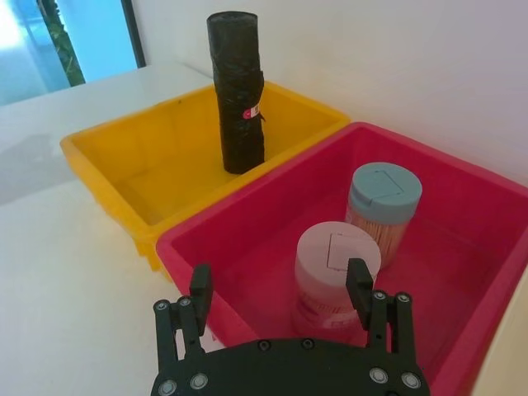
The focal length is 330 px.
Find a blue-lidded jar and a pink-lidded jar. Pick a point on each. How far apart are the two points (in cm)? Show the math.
Blue-lidded jar: pixel (384, 186), depth ≈ 22.1 cm
Pink-lidded jar: pixel (338, 256), depth ≈ 18.4 cm
Gap across the image ≈ 5.7 cm
Depth gap = 22.1 − 18.4 = 3.7 cm
Straight-line distance = √(gap across the image² + depth gap²) = √(5.7² + 3.7²) = 6.8 cm
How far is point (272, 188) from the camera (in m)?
0.267
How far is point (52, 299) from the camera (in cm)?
25.9
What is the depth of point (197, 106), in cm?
38.4
